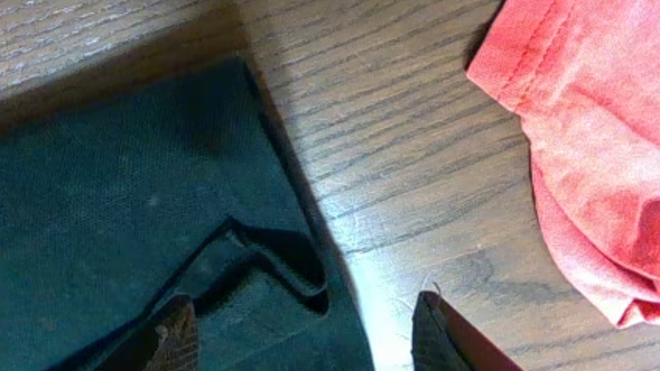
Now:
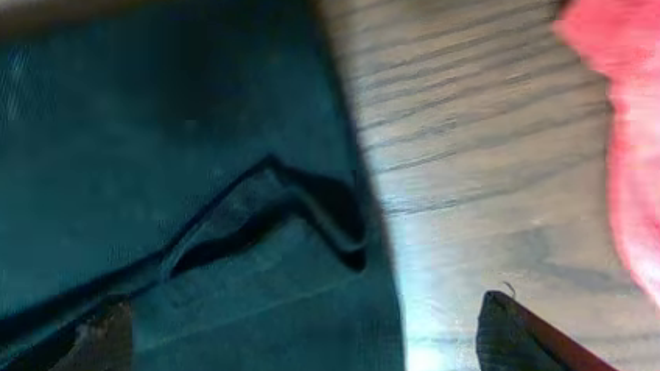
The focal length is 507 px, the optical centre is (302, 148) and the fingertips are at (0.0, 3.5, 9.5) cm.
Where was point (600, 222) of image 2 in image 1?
[534, 238]
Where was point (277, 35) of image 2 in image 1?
[225, 113]
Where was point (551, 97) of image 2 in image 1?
[472, 135]
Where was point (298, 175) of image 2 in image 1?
[256, 233]
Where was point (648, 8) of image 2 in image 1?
[539, 55]
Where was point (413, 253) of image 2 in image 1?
[372, 287]
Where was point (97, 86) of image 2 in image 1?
[64, 176]
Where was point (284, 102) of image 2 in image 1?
[235, 170]
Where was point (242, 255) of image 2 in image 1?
[214, 312]
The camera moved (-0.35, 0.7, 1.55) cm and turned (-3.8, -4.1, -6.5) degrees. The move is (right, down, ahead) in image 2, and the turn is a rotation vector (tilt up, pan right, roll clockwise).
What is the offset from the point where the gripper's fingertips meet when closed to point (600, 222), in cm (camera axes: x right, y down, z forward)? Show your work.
Match in image 1: (534, 238)
Lens distortion: small
With the camera's turn undone = (534, 238) rotated by (3.8, 4.1, 6.5) degrees = (566, 235)
Parallax in x = 566 - 600 = -34 px
Pixels from centre = 566 - 302 = 264 px
Depth = (focal length * move right - pixels from centre * move ahead) / parallax = (507 * (-0.35) - 264 * 1.55) / (-34) = (-177.45 - 409.2) / (-34) = -586.65 / (-34) = 17.3 cm
Right of the camera = (x - centre x) * depth / focal length = (600 - 302) * 17.3 / 507 = 10.2 cm
Down from the camera = (y - centre y) * depth / focal length = (222 - 148) * 17.3 / 507 = 2.5 cm
From the fingertips = (right, down, depth) - fingertips = (10.2, 2.5, 17.3) - (0.0, 3.5, 9.5) = (10.2, -1.0, 7.8) cm
Between the fingers? no
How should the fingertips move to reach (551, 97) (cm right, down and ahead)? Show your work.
Match in image 1: (472, 135)
Lens distortion: small
With the camera's turn undone = (472, 135) rotated by (3.8, 4.1, 6.5) degrees = (516, 123)
Parallax in x = 516 - 551 = -35 px
Pixels from centre = 516 - 302 = 214 px
Depth = (focal length * move right - pixels from centre * move ahead) / parallax = (507 * (-0.35) - 214 * 1.55) / (-35) = (-177.45 - 331.7) / (-35) = -509.15 / (-35) = 14.5 cm
Right of the camera = (x - centre x) * depth / focal length = (551 - 302) * 14.5 / 507 = 7.1 cm
Down from the camera = (y - centre y) * depth / focal length = (97 - 148) * 14.5 / 507 = -1.5 cm
From the fingertips = (right, down, depth) - fingertips = (7.1, -1.5, 14.5) - (0.0, 3.5, 9.5) = (7.1, -5.0, 5.0) cm
Between the fingers? no
